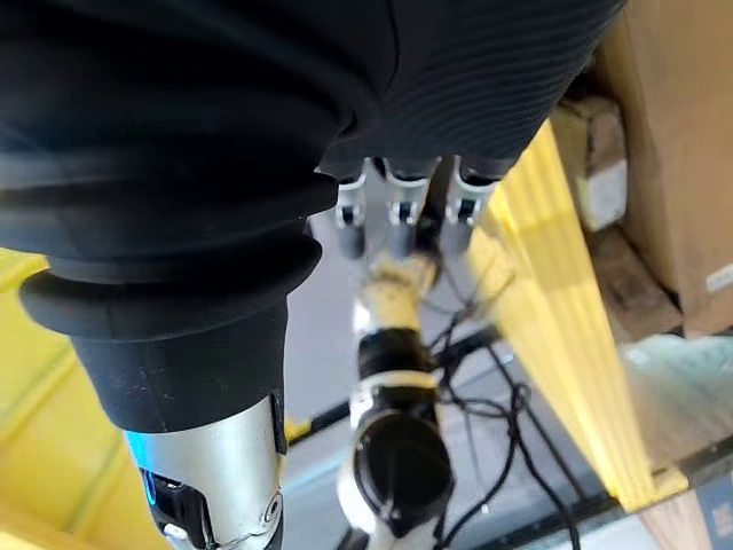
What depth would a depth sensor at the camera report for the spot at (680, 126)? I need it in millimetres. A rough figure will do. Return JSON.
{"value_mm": 424}
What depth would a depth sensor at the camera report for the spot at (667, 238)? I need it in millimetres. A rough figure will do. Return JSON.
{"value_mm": 510}
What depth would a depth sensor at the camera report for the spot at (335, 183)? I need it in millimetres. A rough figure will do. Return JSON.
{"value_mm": 70}
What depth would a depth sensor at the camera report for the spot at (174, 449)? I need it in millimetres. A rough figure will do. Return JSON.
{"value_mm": 76}
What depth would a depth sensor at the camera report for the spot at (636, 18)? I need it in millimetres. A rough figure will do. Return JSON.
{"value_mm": 356}
